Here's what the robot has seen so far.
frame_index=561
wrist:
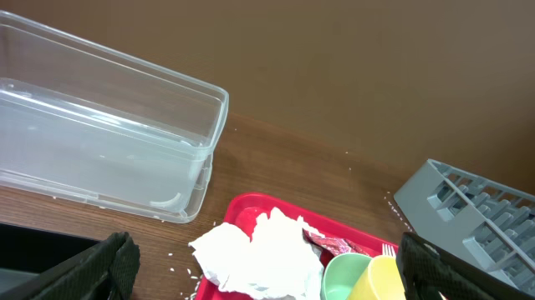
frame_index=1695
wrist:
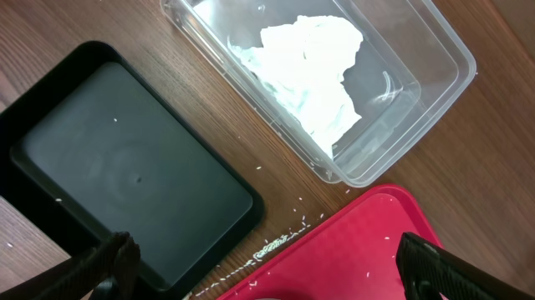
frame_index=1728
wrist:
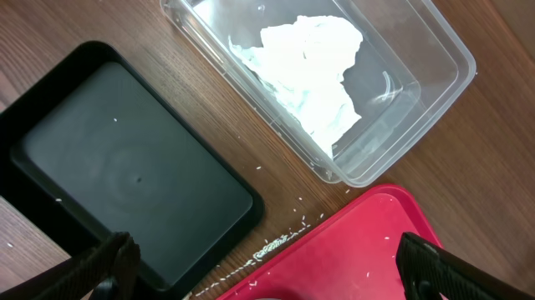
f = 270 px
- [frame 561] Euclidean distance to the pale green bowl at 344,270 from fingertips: 24.2 centimetres
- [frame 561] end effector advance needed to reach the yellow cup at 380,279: 10.7 centimetres
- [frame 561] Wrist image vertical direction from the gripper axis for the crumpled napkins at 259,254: Down
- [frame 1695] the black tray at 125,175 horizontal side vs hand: Left
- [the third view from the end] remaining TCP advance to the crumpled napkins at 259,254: 14.7 centimetres
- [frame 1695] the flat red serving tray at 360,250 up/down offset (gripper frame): Down: 21.1 centimetres
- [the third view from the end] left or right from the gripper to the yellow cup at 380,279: Right
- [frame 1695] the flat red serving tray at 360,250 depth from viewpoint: 36.6 centimetres
